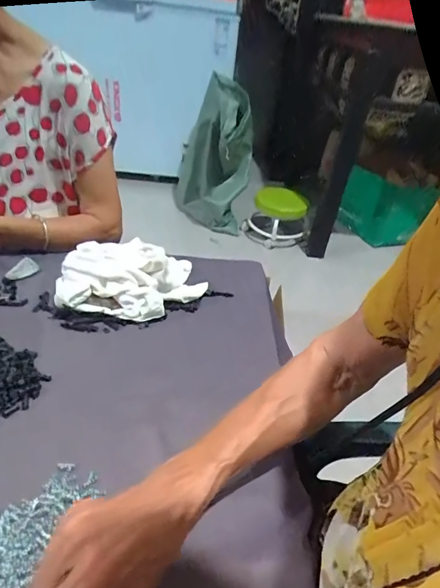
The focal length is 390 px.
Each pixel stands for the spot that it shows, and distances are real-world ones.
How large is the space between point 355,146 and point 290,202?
0.38m

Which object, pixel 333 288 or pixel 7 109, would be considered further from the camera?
pixel 333 288

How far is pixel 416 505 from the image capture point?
0.25m

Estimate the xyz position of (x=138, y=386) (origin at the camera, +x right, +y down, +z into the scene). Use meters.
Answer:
(-0.098, 0.111, 0.468)

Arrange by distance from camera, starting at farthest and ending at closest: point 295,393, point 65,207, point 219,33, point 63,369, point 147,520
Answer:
point 219,33
point 65,207
point 63,369
point 295,393
point 147,520

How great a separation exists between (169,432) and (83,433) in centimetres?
9.1

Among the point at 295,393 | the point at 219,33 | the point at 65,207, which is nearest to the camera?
the point at 295,393

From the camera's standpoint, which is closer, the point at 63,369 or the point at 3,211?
the point at 63,369

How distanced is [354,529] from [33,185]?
0.65 m

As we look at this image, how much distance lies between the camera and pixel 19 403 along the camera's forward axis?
1.378 ft

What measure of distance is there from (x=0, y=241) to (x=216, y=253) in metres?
1.43

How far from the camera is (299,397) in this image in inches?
14.19

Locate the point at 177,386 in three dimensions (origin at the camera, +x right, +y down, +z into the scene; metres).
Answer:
(-0.053, 0.113, 0.481)

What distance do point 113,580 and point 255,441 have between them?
144mm

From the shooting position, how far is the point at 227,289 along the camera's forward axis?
0.63m

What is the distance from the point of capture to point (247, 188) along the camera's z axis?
1.91m

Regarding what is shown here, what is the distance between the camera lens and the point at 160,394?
46.7cm

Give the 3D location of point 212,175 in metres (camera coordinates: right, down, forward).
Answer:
(-0.035, -0.519, 1.708)

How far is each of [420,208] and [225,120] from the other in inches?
40.11

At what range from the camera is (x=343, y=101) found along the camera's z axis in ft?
5.65

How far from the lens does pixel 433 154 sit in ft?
5.87

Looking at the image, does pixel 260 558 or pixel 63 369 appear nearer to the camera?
pixel 260 558

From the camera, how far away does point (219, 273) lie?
64.6 cm
